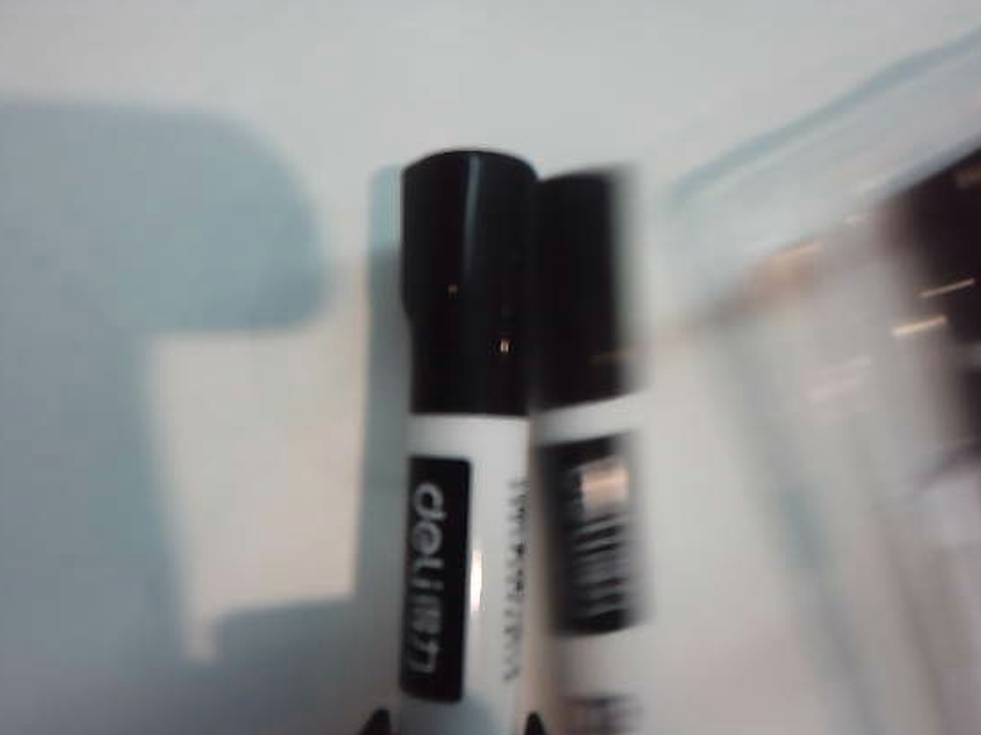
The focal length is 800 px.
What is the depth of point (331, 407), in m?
0.114
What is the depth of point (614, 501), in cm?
11.5
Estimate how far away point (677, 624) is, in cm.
13.7
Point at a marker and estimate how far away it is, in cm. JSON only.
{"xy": [462, 515], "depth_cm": 9.1}
